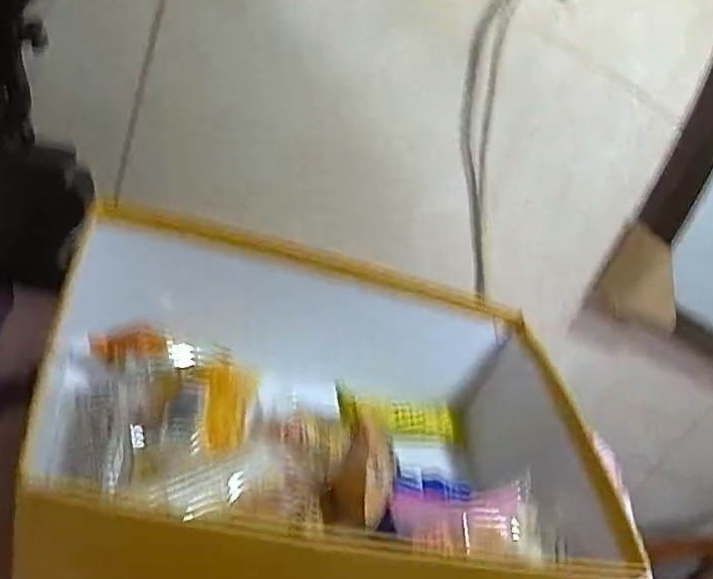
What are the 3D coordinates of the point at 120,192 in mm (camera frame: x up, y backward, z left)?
(89, -503, 198)

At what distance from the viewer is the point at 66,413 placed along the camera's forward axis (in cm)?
34.1

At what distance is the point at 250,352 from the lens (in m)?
0.442

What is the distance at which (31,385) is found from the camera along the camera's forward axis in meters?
0.361

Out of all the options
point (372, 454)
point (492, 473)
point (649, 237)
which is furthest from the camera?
point (649, 237)

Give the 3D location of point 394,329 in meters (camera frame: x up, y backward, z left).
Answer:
(-0.028, -0.452, -0.028)

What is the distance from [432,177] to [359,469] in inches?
12.01

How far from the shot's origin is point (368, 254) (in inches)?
22.65

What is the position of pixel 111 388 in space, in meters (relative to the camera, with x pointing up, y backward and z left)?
(-0.060, -0.360, 0.152)

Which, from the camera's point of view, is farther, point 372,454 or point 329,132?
point 329,132

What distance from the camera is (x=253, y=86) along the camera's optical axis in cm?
47.8

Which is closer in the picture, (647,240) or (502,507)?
(502,507)

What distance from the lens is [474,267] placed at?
0.599m

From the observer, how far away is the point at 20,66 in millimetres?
362

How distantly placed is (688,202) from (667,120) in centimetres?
7.9

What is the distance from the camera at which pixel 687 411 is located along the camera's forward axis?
759 millimetres

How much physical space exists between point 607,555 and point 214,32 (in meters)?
0.448

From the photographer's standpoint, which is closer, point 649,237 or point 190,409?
point 190,409

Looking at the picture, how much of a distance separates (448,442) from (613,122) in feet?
1.093

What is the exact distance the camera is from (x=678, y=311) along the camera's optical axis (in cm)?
61.4

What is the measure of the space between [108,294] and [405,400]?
0.247m

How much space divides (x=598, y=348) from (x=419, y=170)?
308 millimetres

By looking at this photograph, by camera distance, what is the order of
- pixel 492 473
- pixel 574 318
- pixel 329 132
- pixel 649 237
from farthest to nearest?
pixel 574 318 > pixel 649 237 > pixel 329 132 > pixel 492 473
